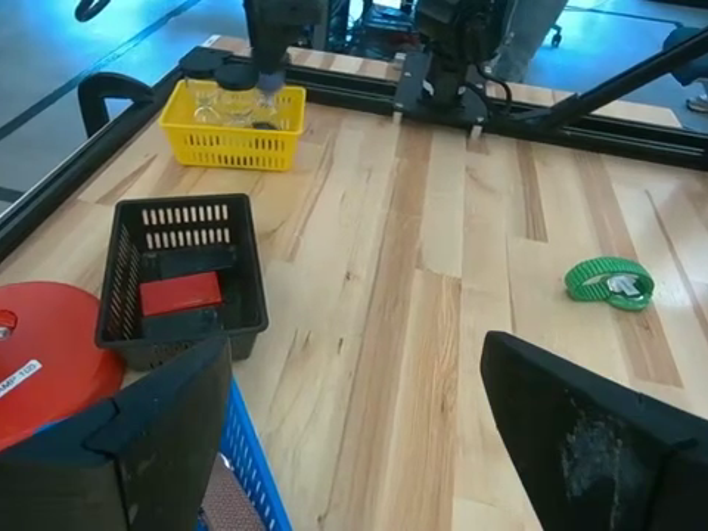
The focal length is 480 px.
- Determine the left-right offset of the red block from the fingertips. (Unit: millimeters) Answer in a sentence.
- Laterally, the red block lies away from the gripper tips by 115 mm to the left.
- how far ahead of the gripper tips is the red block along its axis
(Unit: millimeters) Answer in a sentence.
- Projected onto the approach axis, the distance from the fingertips to the red block comes to 259 mm.
